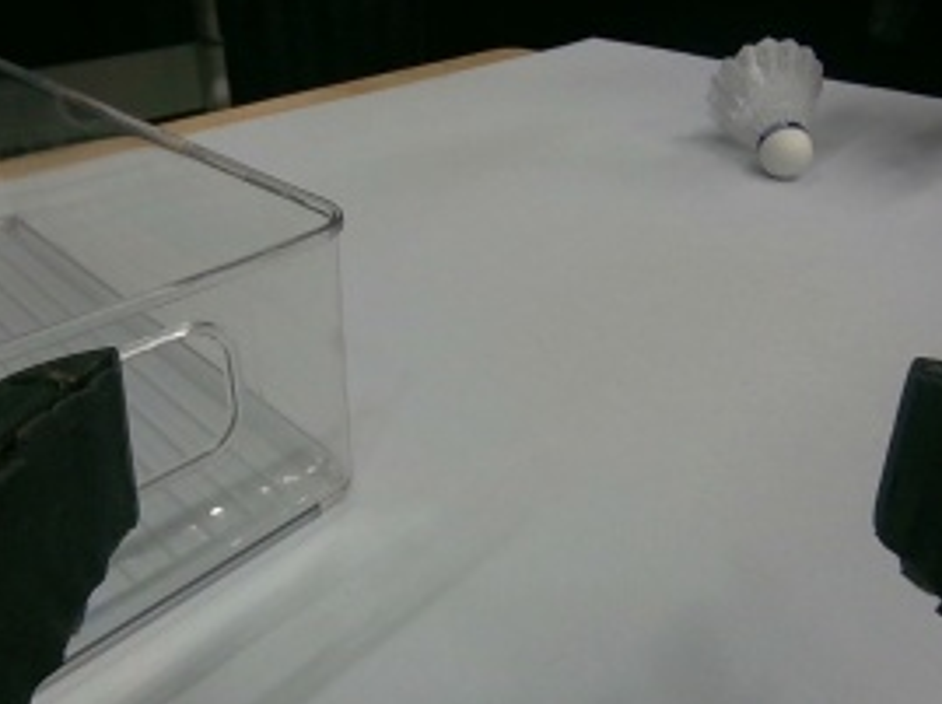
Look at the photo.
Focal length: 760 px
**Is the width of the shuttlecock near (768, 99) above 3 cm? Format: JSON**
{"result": true}

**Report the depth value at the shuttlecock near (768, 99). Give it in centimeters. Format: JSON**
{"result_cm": 41.4}

